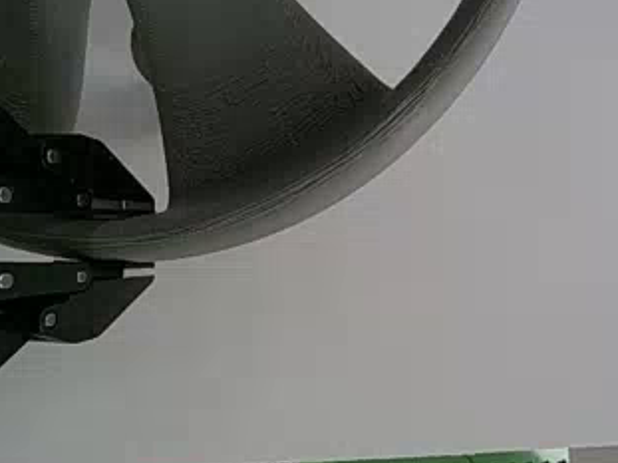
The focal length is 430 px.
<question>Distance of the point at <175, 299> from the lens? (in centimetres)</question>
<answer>33.6 cm</answer>
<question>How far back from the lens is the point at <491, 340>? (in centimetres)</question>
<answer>33.7 cm</answer>
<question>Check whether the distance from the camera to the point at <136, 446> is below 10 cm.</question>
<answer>no</answer>
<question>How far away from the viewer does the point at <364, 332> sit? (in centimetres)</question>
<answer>33.5 cm</answer>
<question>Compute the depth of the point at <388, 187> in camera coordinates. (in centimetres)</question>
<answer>34.6 cm</answer>
